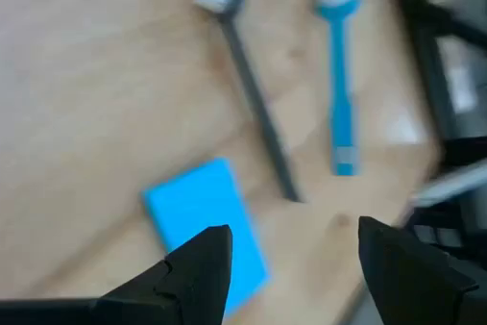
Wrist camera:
depth at the flat blue sponge seen at x=197, y=204 - 0.210 metres.
the flat blue sponge seen at x=197, y=204 left-right offset - 0.055 metres to the left.
